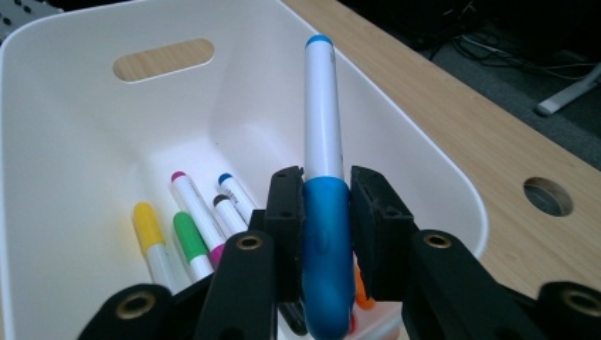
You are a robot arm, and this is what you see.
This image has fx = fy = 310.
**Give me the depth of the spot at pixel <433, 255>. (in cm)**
About 6.5 cm

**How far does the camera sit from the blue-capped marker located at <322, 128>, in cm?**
About 12.1 cm

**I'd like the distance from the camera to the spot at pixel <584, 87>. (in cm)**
About 148.6 cm

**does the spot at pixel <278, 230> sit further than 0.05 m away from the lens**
Yes

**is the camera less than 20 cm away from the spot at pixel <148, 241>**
No

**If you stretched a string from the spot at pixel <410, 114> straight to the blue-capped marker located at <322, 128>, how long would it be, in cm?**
About 30.1 cm

